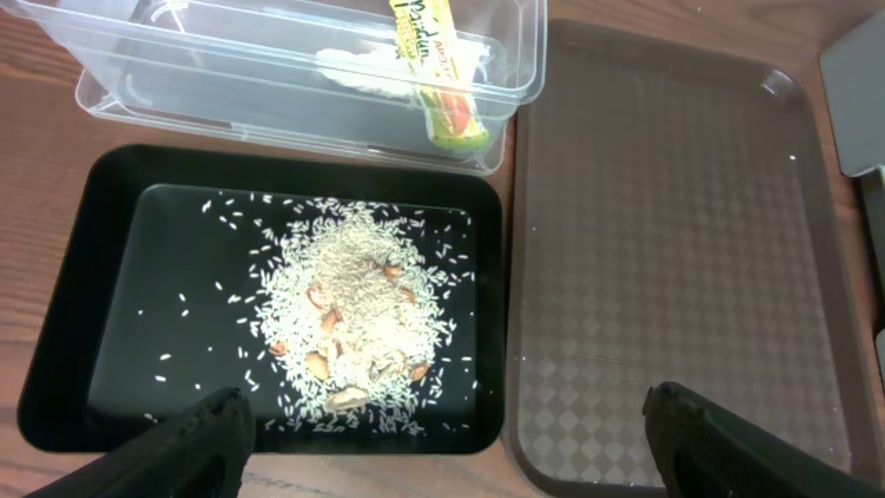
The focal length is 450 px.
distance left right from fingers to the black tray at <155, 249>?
20.1 cm left
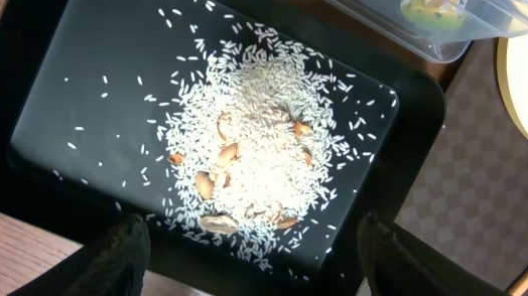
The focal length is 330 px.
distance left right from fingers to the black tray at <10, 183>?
16.2 cm left
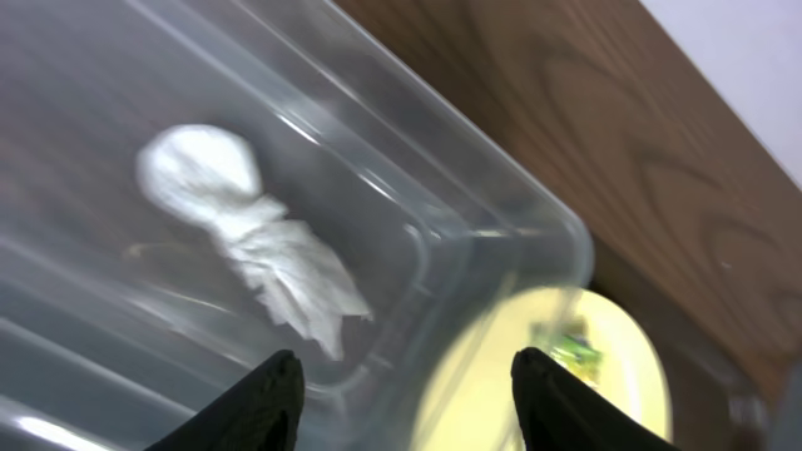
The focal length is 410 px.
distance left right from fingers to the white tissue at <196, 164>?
9.6 cm left
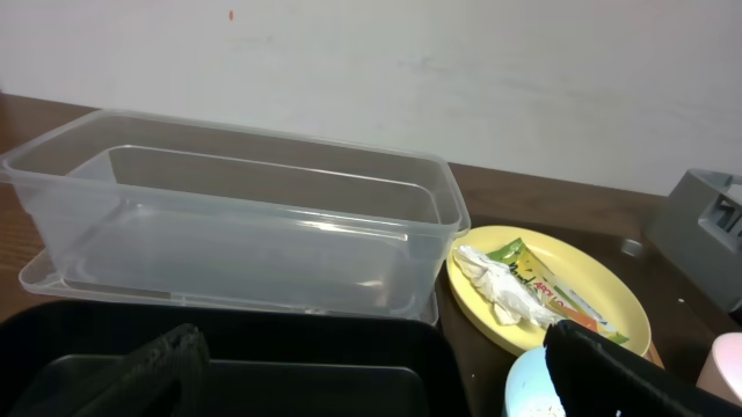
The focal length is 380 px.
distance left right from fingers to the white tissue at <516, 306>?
12.1 cm right
